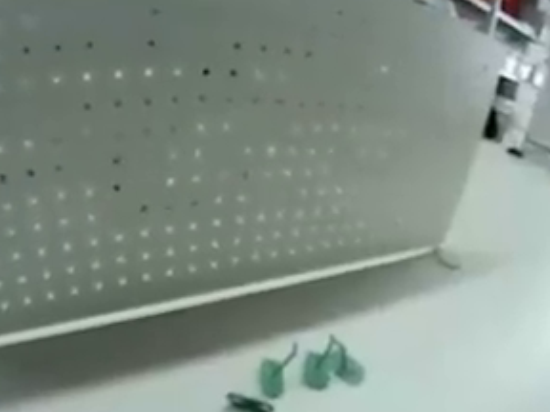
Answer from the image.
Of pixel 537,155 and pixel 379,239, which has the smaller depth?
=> Pixel 379,239 sits closer.
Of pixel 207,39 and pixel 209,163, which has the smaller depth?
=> Pixel 207,39 sits closer.
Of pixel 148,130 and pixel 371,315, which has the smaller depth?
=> Pixel 148,130 sits closer.
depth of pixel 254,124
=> About 39.2 centimetres.
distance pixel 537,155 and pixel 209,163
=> ~224.4 centimetres
